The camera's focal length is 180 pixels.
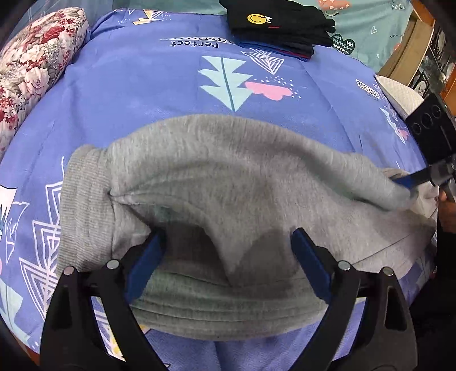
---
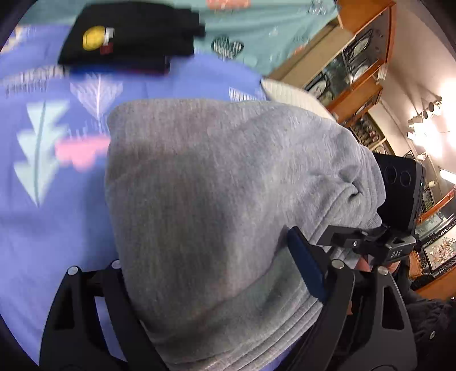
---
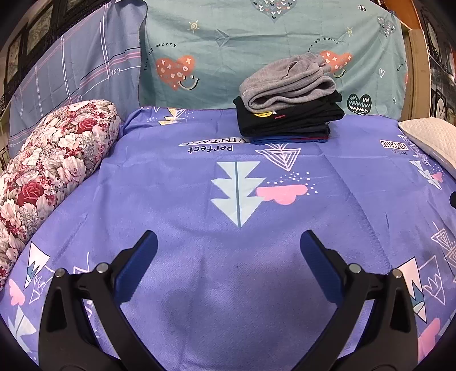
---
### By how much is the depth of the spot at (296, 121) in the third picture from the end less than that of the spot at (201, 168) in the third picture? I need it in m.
0.110

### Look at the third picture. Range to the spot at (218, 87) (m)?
0.540

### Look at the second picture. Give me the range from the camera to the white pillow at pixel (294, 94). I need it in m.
0.639

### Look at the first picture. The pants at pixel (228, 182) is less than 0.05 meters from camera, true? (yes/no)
No.

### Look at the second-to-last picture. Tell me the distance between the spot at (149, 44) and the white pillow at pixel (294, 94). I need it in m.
0.616

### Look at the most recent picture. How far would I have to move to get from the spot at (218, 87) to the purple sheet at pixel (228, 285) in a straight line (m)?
0.576

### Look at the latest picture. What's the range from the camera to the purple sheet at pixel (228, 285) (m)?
0.162

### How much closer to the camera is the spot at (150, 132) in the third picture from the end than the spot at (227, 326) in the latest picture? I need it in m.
0.024

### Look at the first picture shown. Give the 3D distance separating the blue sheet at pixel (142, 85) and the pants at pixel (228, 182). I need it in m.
0.223

